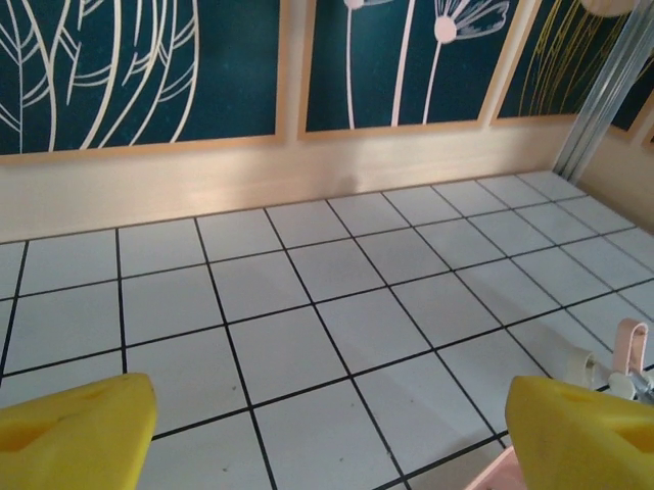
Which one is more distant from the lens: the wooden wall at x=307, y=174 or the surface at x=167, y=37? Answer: The wooden wall at x=307, y=174
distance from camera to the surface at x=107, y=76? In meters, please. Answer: Around 0.424 metres
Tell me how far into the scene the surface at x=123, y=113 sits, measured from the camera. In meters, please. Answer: Around 0.452 metres
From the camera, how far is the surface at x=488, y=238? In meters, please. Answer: Around 0.604 metres
